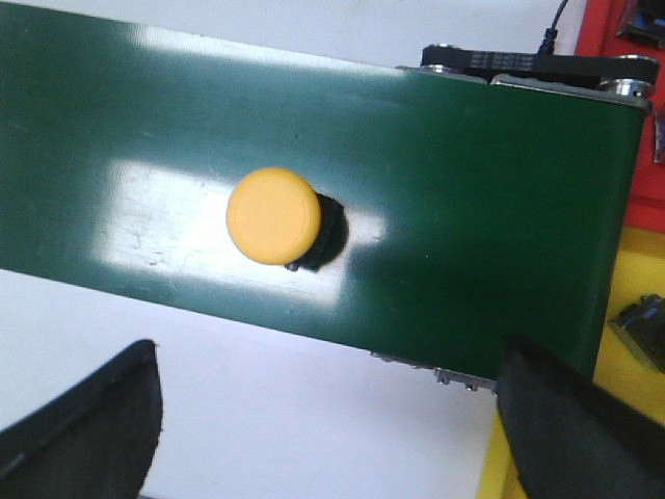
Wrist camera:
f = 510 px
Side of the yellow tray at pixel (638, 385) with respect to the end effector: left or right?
I'd say right.
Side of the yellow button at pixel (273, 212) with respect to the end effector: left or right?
I'd say left.
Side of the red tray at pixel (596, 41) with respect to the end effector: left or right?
I'd say right.
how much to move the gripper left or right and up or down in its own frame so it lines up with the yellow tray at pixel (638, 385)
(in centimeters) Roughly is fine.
You'd move 19 centimeters to the right and 13 centimeters down.
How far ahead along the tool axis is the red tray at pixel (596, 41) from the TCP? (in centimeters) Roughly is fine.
The red tray at pixel (596, 41): 22 centimeters.
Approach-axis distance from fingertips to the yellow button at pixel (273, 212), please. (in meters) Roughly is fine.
About 0.09 meters along the axis.
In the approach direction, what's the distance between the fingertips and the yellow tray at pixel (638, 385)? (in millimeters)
170 millimeters.
